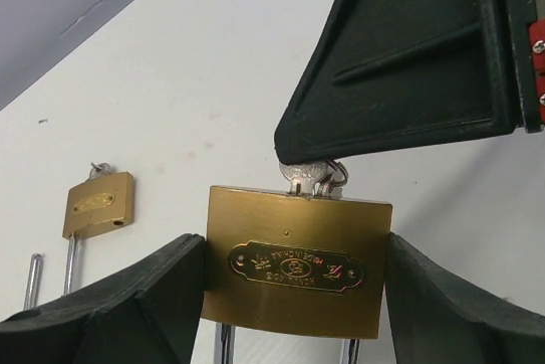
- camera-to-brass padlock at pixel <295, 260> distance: 13 centimeters
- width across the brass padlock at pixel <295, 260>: 6 centimeters
